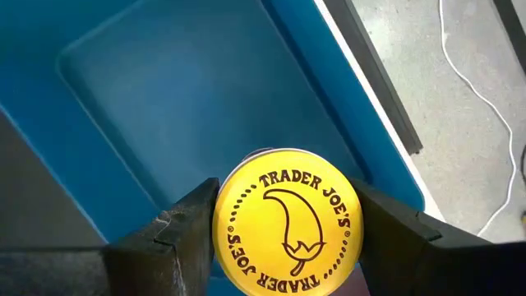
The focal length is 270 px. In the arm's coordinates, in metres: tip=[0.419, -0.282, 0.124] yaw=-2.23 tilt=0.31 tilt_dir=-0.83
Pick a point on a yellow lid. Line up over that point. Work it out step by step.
Yellow lid: at (286, 222)
Spot straight below the gripper: (288, 193)
Offset right in the image ≈ -0.005 m
Offset up in the image ≈ -0.001 m
Image right, in the arm's axes = (cos(yaw), sin(yaw)) = (cos(-2.23), sin(-2.23)) = (-0.612, -0.790)
Image up, in the arm's axes = (-sin(yaw), cos(yaw)) = (0.790, -0.612)
Move = offset right × image right + offset up × image up = -0.005 × (-0.612, -0.790) + (-0.001) × (0.790, -0.612) = (0.002, 0.005) m
New position = tip + move = (0.419, -0.282) + (0.002, 0.005) = (0.421, -0.277) m
Length of the move = √(0.002² + 0.005²) = 0.005 m
Lined up already (within 0.02 m)? 0.005 < 0.02, so yes
